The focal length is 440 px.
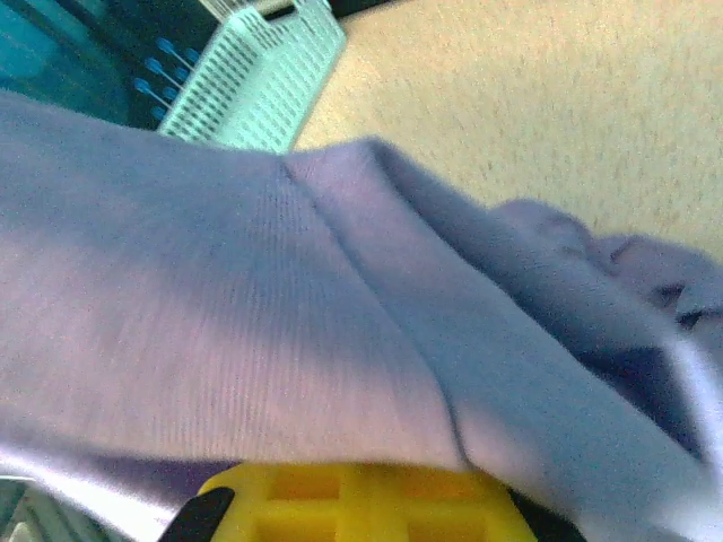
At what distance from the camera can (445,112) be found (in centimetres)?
44.3

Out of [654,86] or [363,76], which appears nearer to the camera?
[654,86]

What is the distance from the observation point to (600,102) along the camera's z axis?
0.348 m

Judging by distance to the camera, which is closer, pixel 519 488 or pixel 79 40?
pixel 519 488

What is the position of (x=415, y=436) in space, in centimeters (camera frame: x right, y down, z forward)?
(0.8, 2.6, 7.0)

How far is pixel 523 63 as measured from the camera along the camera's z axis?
1.350 ft

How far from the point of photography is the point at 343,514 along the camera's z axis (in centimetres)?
5.7

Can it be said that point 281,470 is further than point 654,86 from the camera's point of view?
No

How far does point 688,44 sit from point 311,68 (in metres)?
0.410

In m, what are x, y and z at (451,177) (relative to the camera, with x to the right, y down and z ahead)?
(0.080, -0.089, 0.403)

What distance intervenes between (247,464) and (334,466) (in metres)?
0.014

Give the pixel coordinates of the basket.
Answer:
(254, 85)

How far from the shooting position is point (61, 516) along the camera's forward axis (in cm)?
52.3

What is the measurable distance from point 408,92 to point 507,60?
11.1 cm

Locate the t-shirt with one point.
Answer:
(282,305)

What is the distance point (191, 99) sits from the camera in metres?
0.661

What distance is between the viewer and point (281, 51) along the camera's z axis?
2.273ft

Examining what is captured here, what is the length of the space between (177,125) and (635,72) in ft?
1.906

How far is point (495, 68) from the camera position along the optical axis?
43.0 cm
